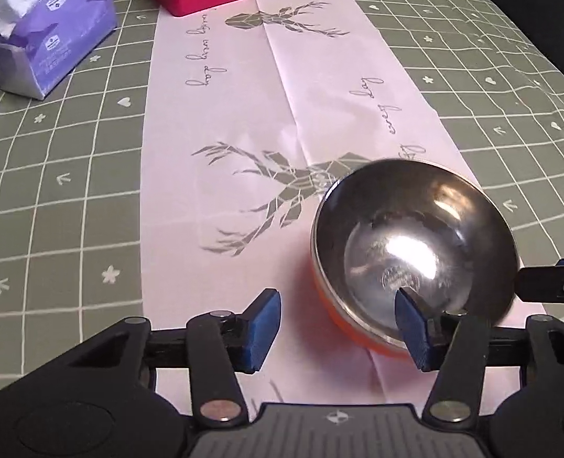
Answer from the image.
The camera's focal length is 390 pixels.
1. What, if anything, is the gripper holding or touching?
Apparently the rim of a bowl
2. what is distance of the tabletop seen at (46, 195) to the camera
298mm.
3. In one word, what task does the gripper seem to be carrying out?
Grasping
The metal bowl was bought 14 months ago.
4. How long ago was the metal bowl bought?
The metal bowl was bought 14 months ago.
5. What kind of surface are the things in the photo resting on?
They are on a table covered with a grey-green checked cloth and a pale patterned runner.
